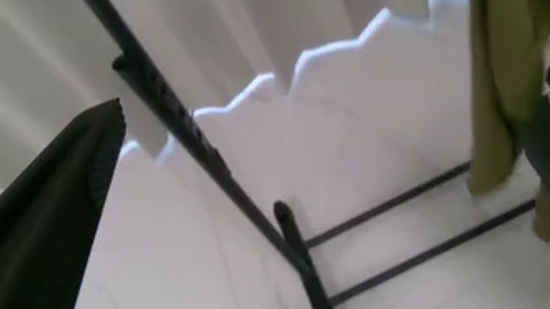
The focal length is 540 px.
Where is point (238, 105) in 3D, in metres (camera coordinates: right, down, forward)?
(-0.103, -0.140, 1.508)

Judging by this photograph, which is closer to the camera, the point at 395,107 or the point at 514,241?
the point at 514,241

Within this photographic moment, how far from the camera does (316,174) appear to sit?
1315 millimetres

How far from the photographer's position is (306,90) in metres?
1.457

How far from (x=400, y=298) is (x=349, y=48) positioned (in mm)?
709

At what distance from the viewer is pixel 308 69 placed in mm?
1490

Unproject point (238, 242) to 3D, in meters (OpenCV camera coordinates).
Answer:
(-0.087, 0.209, 1.283)

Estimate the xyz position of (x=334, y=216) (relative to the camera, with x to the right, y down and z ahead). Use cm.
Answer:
(13.8, 14.2, 123.6)

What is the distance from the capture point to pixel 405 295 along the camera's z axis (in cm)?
109.5

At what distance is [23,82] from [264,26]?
1.951 feet

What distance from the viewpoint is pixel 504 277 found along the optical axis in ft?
3.452

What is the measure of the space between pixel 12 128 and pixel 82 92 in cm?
25.7

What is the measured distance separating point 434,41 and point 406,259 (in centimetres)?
61.1

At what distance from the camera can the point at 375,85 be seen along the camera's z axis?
139.3cm

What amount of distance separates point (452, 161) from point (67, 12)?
92.6 cm

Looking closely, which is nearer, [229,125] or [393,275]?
[393,275]

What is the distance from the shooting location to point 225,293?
4.016 feet

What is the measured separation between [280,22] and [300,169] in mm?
384

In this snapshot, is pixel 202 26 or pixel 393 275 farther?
pixel 202 26

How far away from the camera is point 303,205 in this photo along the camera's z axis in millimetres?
1281

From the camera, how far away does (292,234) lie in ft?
4.006
